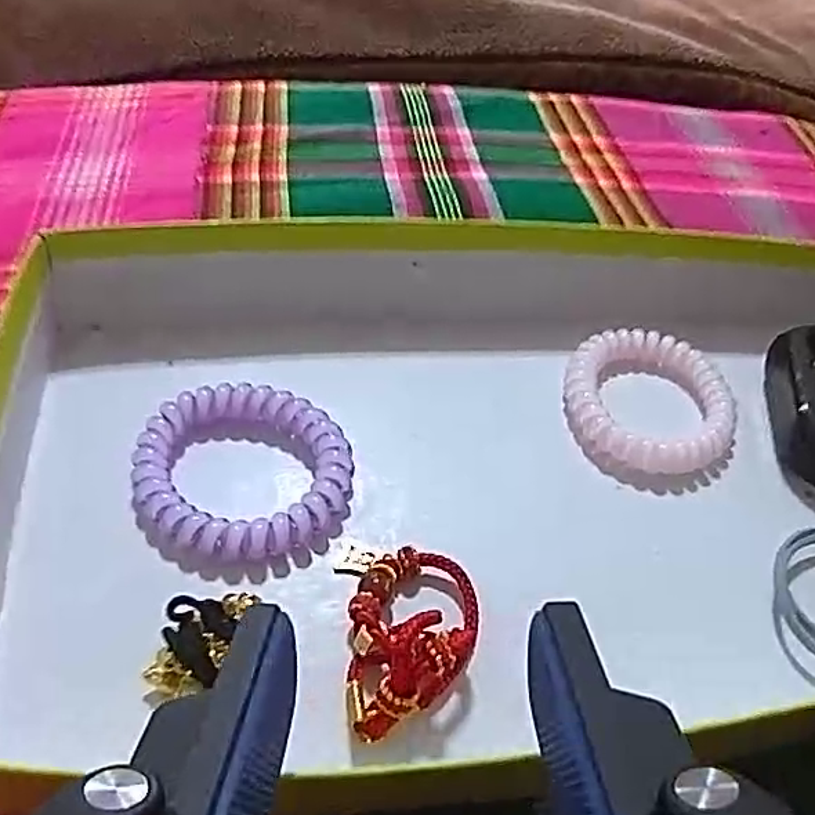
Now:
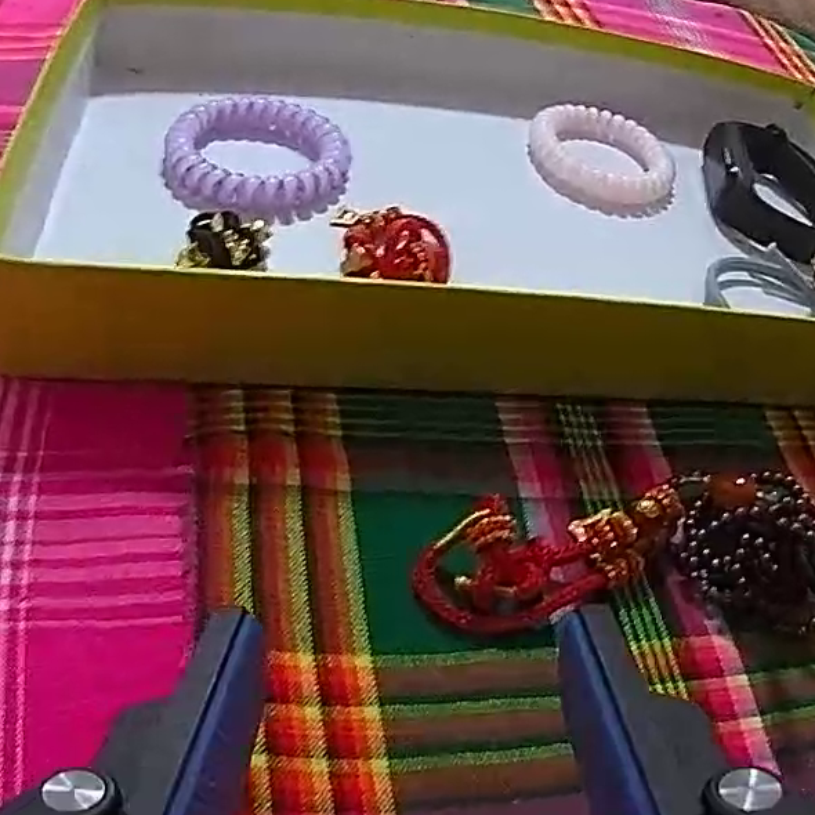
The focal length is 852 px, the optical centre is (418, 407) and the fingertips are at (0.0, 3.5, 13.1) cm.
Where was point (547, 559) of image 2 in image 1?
out of view
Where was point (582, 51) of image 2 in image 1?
[625, 258]
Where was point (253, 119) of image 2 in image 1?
[236, 411]
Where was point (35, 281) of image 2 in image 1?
out of view
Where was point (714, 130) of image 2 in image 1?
[778, 340]
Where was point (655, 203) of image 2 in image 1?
[714, 464]
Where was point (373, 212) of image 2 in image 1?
[383, 556]
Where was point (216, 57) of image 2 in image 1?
[191, 308]
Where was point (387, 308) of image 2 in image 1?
[402, 780]
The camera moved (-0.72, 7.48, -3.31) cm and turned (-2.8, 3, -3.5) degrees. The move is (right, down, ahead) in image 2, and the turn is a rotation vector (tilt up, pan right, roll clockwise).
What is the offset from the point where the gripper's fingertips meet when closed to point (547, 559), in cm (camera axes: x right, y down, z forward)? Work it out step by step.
In image 1: out of view, so can't triangulate
Depth by eye ≈ 16.2 cm
Right of the camera = (x - centre x) × depth / focal length = (547 - 418) × 16.2 / 852 = 2.5 cm
Down from the camera = (y - centre y) × depth / focal length = (559 - 407) × 16.2 / 852 = 2.9 cm
From the fingertips = (right, down, depth) - fingertips = (2.5, 2.9, 16.2) - (0.0, 3.5, 13.1) = (2.5, -0.6, 3.1) cm
Between the fingers? no
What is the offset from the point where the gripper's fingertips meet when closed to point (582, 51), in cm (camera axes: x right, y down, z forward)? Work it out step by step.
In image 1: (625, 258)
Lens distortion: too large to triangulate
Depth by eye ≈ 28.5 cm
Right of the camera ≈ 5.9 cm
Down from the camera ≈ -12.9 cm
From the fingertips = (right, down, depth) - fingertips = (5.9, -12.9, 28.5) - (0.0, 3.5, 13.1) = (5.9, -16.4, 15.4) cm
Between the fingers? no
